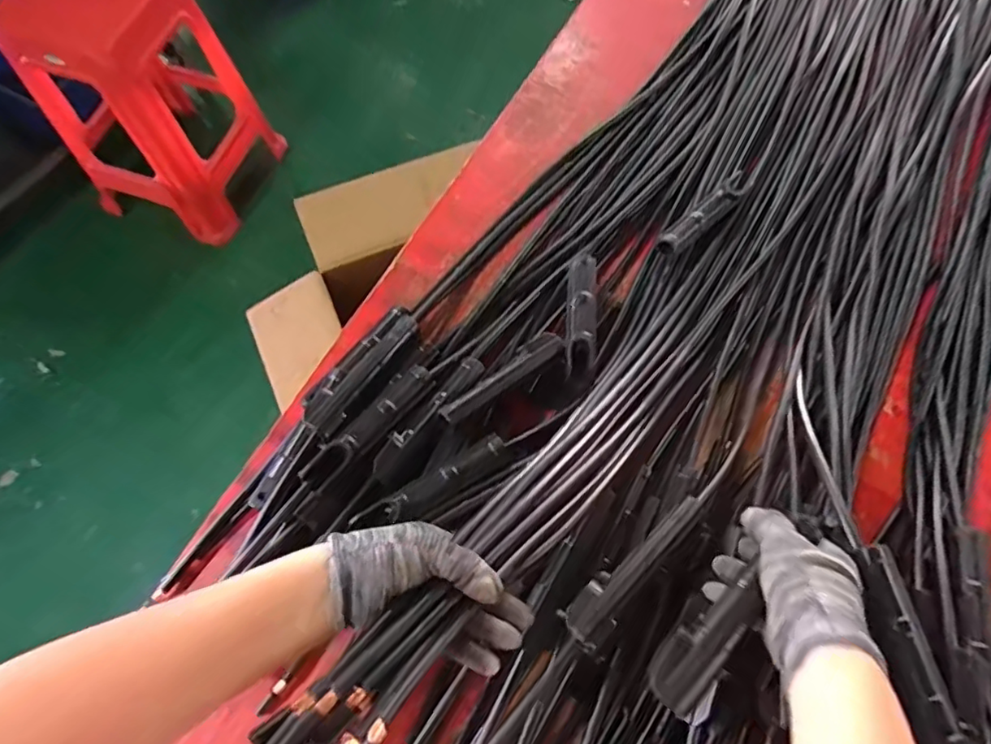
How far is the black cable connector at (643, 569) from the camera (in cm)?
48.5
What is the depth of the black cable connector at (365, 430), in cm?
55.9
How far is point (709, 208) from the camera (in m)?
0.686
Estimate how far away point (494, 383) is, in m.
0.573
